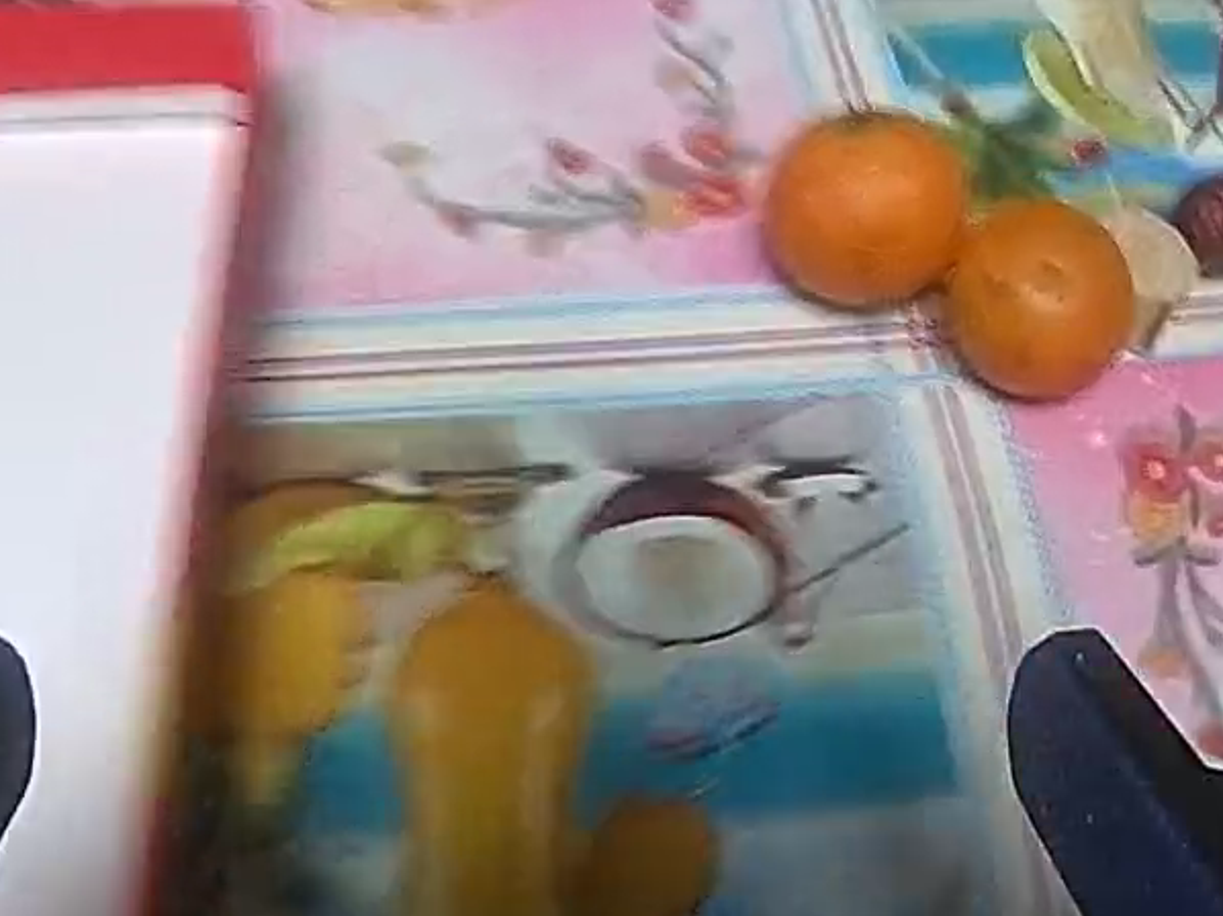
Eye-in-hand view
### Which side of the orange seen at (866,197) would you tap to send it away from the middle of the picture, left or right?
left

### Which direction, right or left, would a camera pan that heads toward the orange seen at (866,197)?
right

